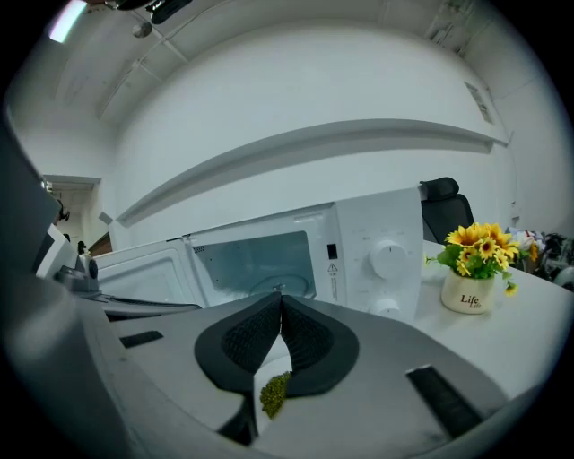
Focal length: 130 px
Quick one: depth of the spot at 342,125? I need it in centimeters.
From the lens, the spot at 342,125 is about 68.0 cm away.
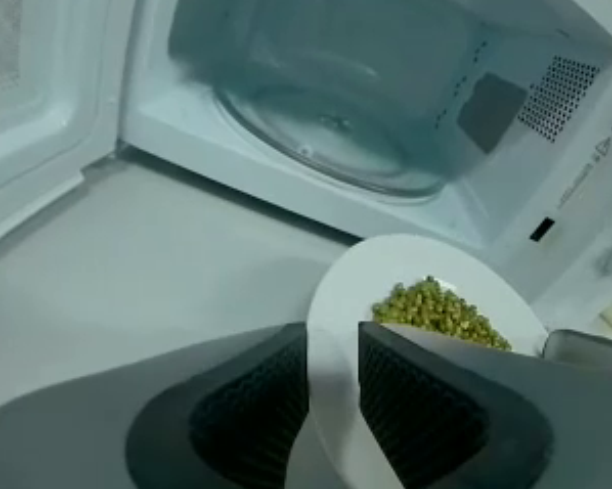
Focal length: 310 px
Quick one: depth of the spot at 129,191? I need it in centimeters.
From the lens, the spot at 129,191 is about 20.4 cm away.
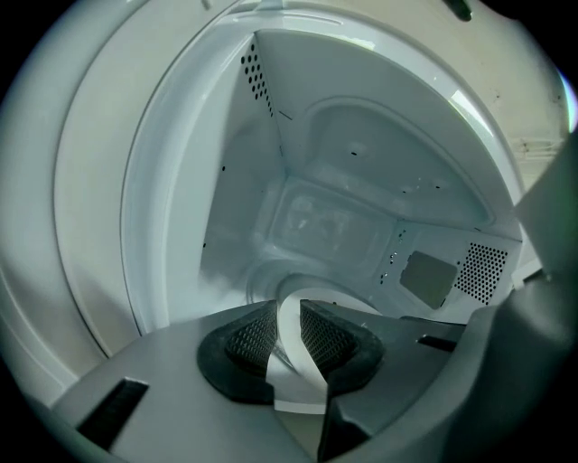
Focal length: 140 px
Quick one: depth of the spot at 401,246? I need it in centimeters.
From the lens, the spot at 401,246 is about 24.9 cm away.
